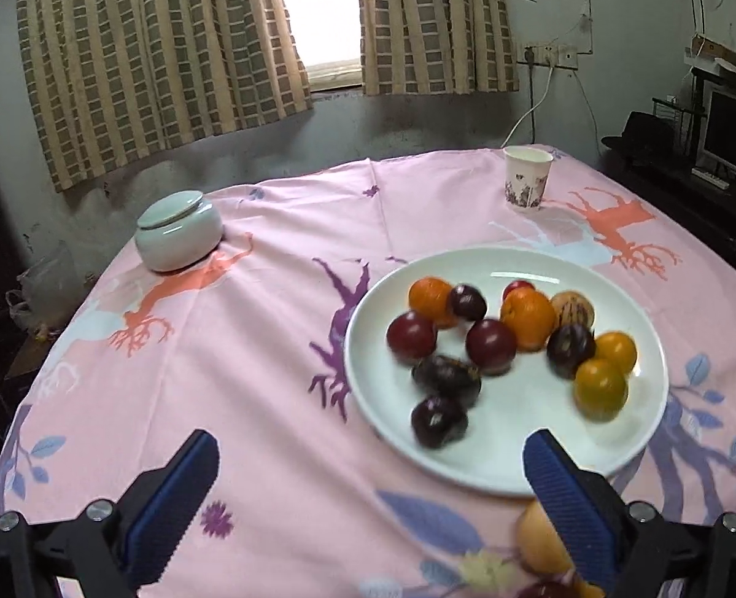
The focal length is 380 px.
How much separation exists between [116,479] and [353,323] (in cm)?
23.6

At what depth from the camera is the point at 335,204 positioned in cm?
57.0

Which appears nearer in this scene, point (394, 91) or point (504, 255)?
point (504, 255)

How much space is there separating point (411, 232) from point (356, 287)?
131mm

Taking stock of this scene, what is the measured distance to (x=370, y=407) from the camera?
0.232m

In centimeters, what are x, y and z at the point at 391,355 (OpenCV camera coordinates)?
(1.9, 4.5, 29.7)

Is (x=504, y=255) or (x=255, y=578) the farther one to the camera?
(x=504, y=255)

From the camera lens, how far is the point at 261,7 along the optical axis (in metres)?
0.743

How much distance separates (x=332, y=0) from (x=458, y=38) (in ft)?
1.349

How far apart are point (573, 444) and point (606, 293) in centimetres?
15.7

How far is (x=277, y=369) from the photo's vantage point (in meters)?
0.309

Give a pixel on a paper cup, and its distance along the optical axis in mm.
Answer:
[528, 179], 458 mm

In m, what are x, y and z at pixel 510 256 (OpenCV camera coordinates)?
(0.142, -0.044, 0.358)

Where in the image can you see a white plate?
(492, 456)

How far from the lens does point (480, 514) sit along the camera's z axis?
192 millimetres

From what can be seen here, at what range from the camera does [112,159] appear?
0.932 meters

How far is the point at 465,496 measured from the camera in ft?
0.666

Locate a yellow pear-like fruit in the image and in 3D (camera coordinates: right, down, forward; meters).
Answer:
[538,540], at (0.087, 0.121, 0.149)

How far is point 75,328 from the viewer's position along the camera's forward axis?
0.391m

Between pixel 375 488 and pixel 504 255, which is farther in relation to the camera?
pixel 504 255

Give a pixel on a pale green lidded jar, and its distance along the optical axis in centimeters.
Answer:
(177,231), 46.3 centimeters
